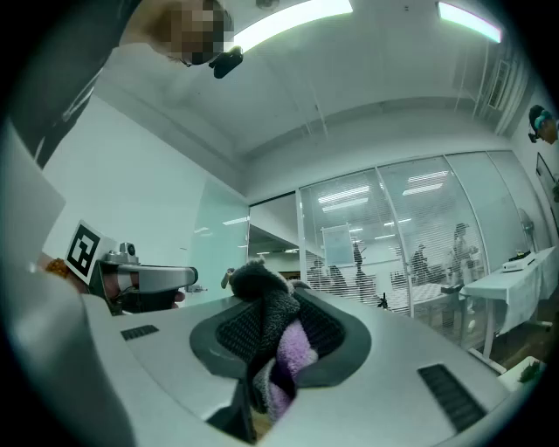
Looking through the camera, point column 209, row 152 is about 187 centimetres away.
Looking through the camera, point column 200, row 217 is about 144 centimetres away.
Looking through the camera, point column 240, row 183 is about 245 centimetres away.
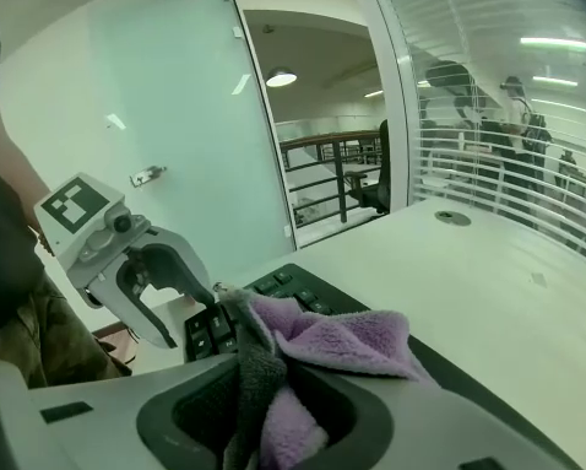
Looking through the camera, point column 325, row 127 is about 328 centimetres away.
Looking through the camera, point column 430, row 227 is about 28 centimetres away.
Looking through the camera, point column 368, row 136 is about 203 centimetres away.
